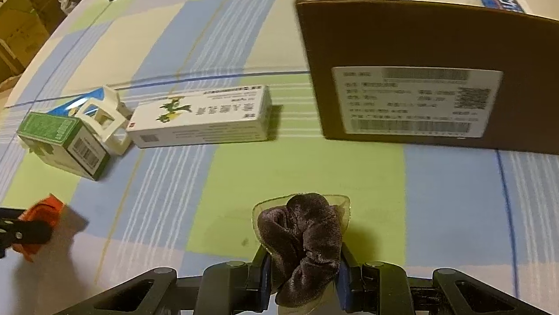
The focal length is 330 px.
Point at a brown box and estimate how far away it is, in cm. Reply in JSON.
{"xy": [457, 78], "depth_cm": 17.3}
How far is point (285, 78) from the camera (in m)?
0.296
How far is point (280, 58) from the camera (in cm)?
31.3
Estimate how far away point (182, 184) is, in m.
0.251
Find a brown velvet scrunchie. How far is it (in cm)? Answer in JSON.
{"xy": [306, 241], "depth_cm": 12.2}
